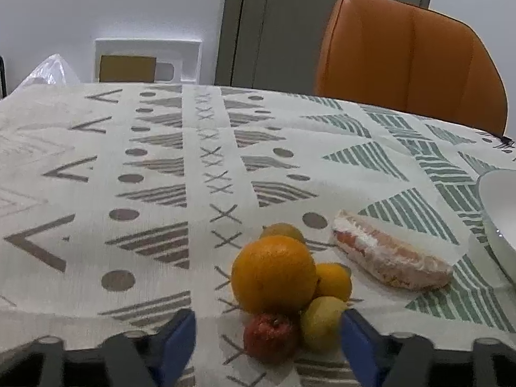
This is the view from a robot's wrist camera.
If the image is read out row by row starting from the top, is the small dark red fruit at <272, 336> reached after the big orange at <272, 275>?
Answer:
Yes.
In pixel coordinates with the origin at the top-left and y increasing downward, which has the larger y value: the big orange at <272, 275> or the small dark red fruit at <272, 336>?
Answer:
The small dark red fruit.
